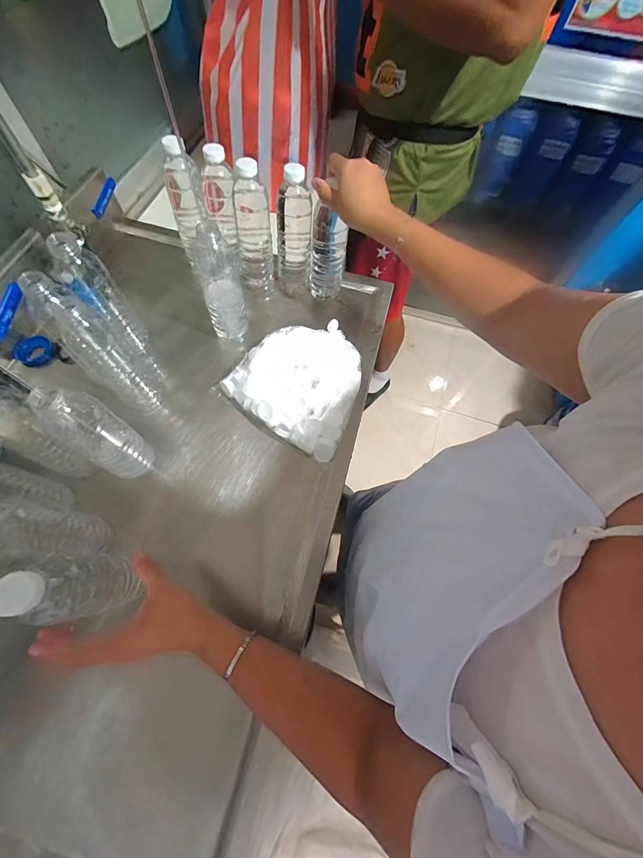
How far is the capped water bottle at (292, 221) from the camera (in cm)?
57.7
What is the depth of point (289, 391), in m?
0.518
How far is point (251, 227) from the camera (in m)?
0.548
